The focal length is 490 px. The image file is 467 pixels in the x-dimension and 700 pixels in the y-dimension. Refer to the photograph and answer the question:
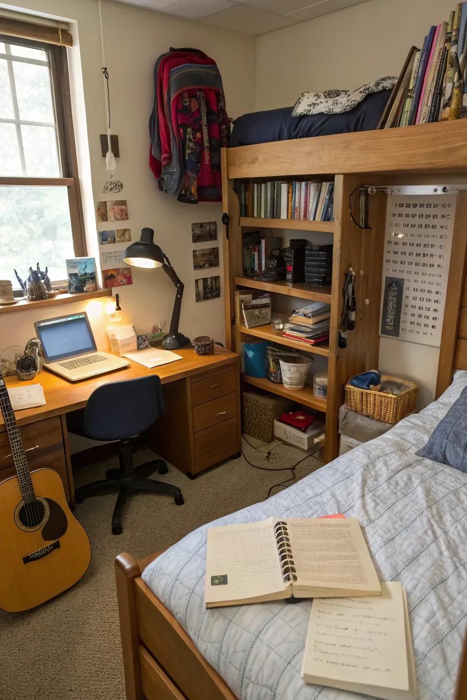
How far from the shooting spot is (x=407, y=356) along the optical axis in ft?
8.74

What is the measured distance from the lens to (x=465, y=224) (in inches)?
87.7

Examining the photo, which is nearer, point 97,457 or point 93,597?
point 93,597

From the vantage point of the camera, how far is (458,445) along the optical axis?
1.79m

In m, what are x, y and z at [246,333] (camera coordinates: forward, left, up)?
(3.12, -0.08, 0.11)

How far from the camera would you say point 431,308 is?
2.48 metres

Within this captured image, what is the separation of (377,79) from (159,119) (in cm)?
120

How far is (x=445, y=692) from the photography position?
97cm

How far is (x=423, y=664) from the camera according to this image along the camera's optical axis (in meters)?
1.03

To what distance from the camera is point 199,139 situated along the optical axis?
281 centimetres

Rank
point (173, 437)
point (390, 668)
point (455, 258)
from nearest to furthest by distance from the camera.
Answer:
point (390, 668)
point (455, 258)
point (173, 437)

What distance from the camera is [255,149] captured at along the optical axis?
2.68 metres

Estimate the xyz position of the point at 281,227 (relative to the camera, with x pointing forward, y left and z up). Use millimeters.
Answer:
(2742, -269, 693)

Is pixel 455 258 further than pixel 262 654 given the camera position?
Yes

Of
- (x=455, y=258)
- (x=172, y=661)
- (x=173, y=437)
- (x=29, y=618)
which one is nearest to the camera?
(x=172, y=661)

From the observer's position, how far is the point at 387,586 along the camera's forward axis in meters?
1.22

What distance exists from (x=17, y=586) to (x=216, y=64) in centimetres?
299

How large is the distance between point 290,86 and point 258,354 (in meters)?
1.70

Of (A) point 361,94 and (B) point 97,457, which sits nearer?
(A) point 361,94

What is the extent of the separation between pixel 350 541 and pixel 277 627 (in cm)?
34

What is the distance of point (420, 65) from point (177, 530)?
2.31 meters

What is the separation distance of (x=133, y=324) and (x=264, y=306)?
2.76 feet

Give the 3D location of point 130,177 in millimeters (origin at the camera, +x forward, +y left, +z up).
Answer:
(2815, 591, 993)
